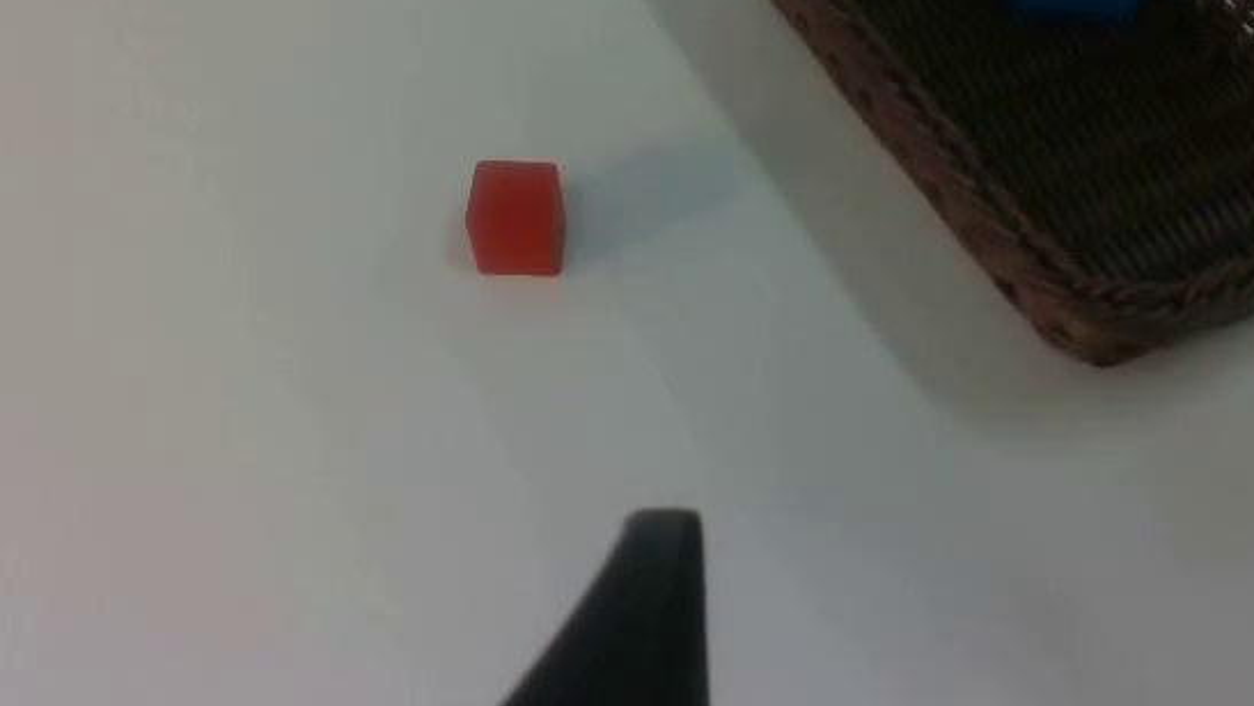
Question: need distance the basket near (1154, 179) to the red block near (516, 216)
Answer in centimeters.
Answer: 22.6 centimeters.

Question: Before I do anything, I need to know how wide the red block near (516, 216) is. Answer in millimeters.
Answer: 31 millimeters.

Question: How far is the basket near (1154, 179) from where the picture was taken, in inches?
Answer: 19.9 inches.

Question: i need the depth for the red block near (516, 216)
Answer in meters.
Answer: 0.471 meters.

